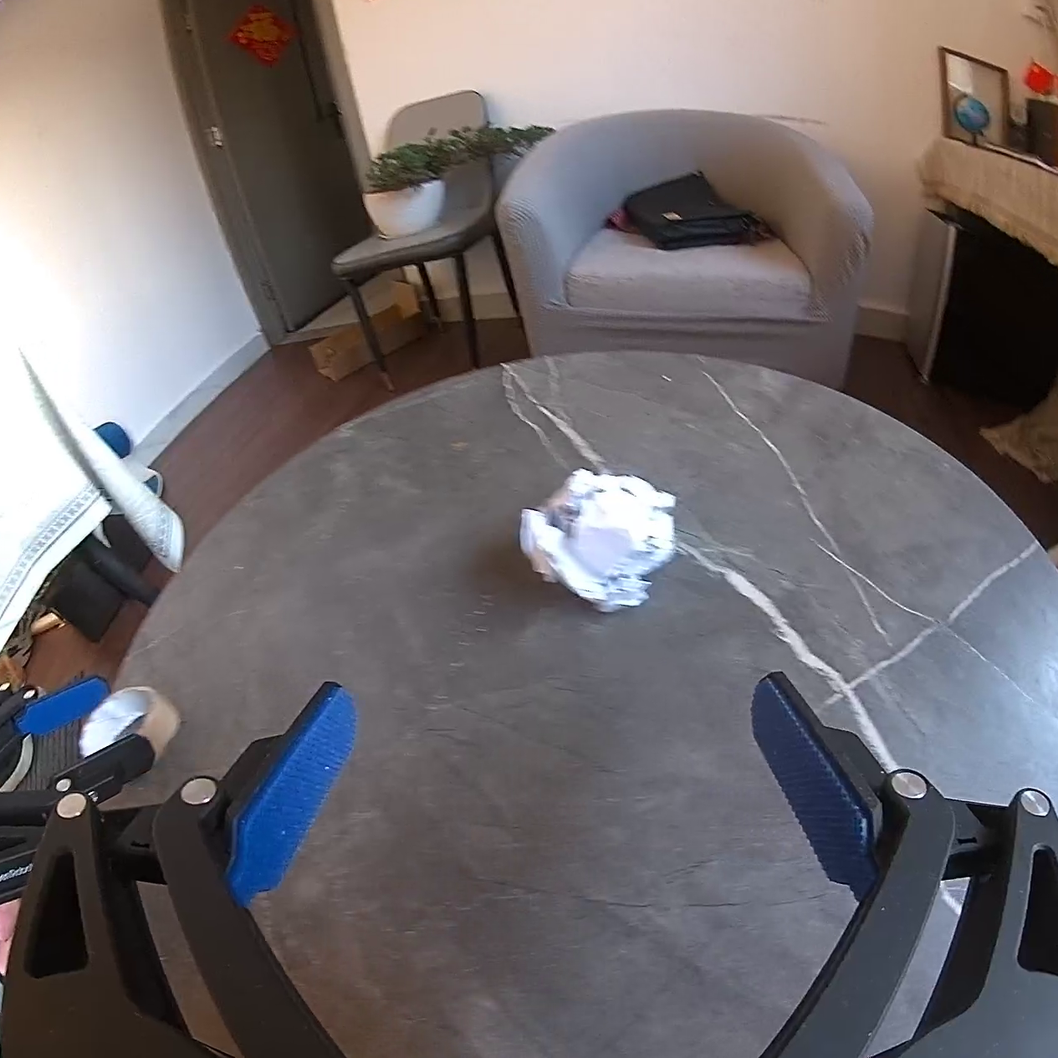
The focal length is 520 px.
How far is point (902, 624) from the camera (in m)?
0.16
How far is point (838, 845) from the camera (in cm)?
6.2
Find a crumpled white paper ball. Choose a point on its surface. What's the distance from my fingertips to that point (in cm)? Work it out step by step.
Where the fingertips would meet: at (556, 676), depth ≈ 12.9 cm
Crumpled white paper ball: at (601, 547), depth ≈ 18.0 cm
Forward = object depth - fingertip depth = 18.0 - 12.9 = 5.1 cm
Right of the fingertips ≈ 1.6 cm
Down from the fingertips ≈ -3.2 cm
Distance = √(forward² + right² + down²) = √(5.1² + 1.6² + (-3.2)²) = 6.2 cm
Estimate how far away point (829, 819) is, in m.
0.07
